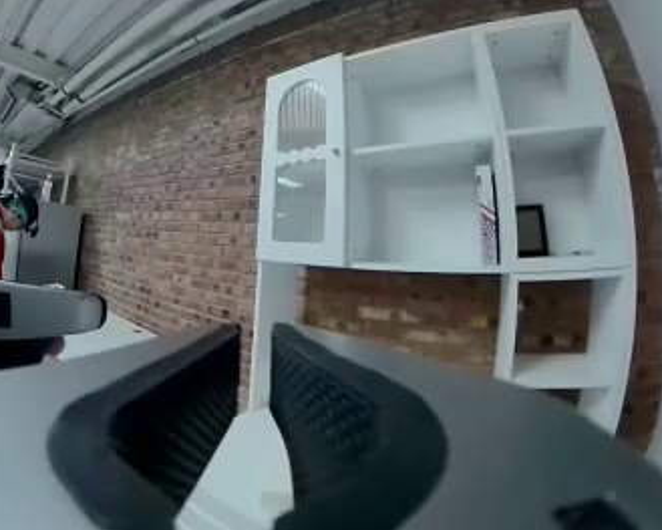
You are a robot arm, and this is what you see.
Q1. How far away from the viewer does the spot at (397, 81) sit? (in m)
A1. 0.930 m

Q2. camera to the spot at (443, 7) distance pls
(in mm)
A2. 944 mm

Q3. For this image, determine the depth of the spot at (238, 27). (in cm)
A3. 131.7 cm

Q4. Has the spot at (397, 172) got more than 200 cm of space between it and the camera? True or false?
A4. false

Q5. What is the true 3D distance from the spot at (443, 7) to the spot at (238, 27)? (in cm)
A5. 113.0 cm

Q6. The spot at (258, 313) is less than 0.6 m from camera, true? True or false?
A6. false

